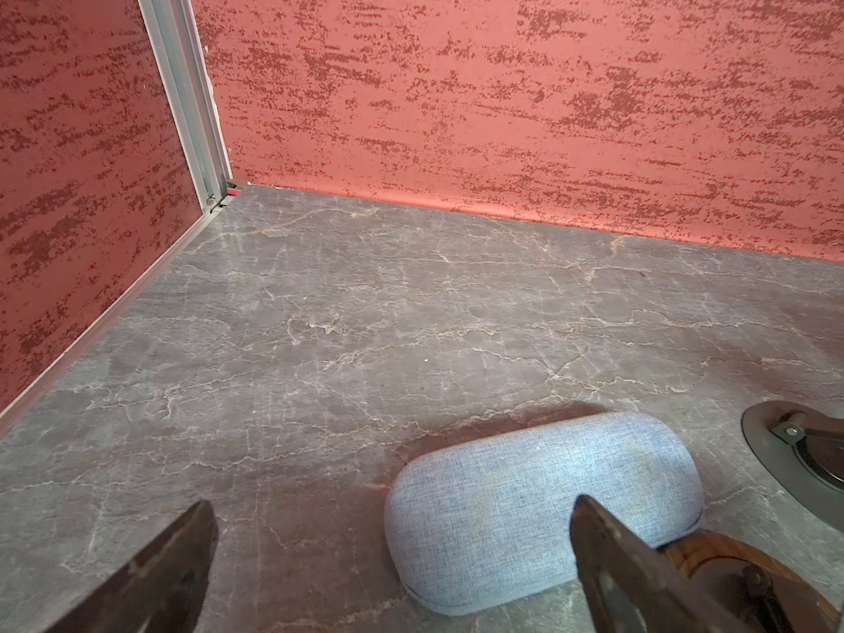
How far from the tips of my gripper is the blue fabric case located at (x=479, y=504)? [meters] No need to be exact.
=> Approximately 0.08 m.
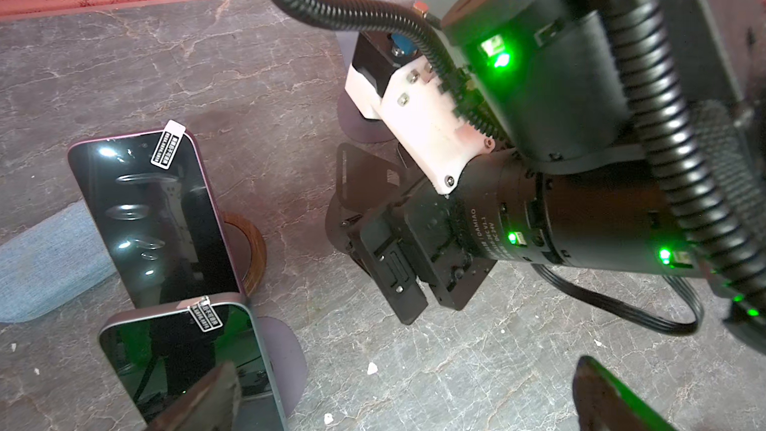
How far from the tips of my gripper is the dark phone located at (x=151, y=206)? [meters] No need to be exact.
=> Approximately 0.22 m.
